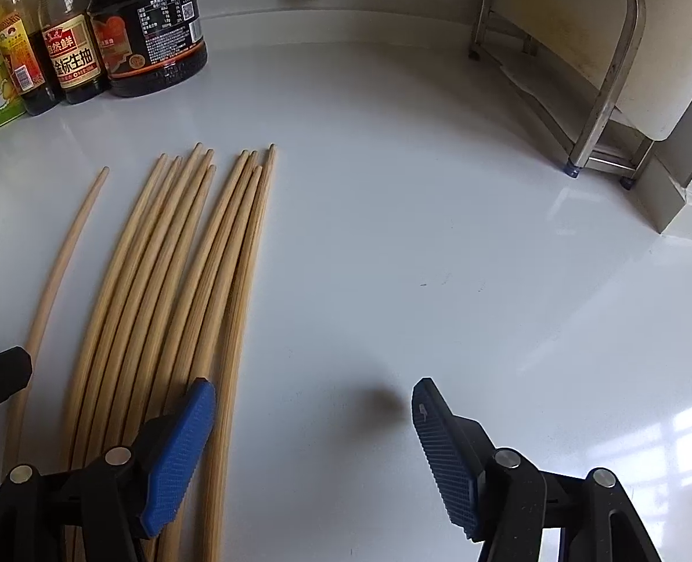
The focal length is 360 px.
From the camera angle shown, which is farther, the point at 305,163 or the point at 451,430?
the point at 305,163

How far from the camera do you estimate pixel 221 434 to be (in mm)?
113

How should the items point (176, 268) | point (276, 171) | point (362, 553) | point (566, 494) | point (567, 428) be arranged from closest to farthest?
1. point (566, 494)
2. point (362, 553)
3. point (567, 428)
4. point (176, 268)
5. point (276, 171)

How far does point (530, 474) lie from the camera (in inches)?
2.62

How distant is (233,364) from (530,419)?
121mm

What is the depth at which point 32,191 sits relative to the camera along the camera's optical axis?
7.30 inches

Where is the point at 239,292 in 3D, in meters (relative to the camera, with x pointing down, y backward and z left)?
(0.005, -0.144, 0.044)

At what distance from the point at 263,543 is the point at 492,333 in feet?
0.40

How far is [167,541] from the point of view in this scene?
8.7 cm

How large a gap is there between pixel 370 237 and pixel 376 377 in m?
0.07

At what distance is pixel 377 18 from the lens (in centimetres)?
30.5

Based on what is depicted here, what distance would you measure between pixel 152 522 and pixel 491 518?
0.07 metres

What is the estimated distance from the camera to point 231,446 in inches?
4.41

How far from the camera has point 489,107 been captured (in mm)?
263

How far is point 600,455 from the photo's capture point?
0.374 ft

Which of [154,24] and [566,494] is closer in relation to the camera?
[566,494]

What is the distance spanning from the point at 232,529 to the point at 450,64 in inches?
16.08

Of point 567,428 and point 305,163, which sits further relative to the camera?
point 305,163

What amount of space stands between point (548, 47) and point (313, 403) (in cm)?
31.3

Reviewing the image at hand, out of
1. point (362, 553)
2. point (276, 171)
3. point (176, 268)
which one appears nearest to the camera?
point (362, 553)

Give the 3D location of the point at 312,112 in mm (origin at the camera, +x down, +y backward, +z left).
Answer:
(-120, -232, 21)

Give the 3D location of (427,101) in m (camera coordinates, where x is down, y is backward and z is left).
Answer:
(-0.143, -0.255, -0.067)

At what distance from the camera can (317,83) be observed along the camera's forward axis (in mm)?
262
